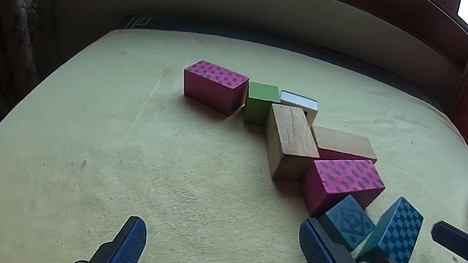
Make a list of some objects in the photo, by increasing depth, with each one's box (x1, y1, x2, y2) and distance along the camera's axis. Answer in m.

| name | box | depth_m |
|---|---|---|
| blue patterned block | [318, 195, 375, 251] | 0.119 |
| pink patterned block | [301, 160, 385, 215] | 0.138 |
| natural wooden block | [266, 104, 318, 181] | 0.156 |
| natural wooden block | [312, 126, 377, 163] | 0.166 |
| green block | [244, 81, 280, 125] | 0.195 |
| natural wooden block | [280, 91, 318, 125] | 0.198 |
| pink patterned block | [184, 61, 249, 116] | 0.202 |

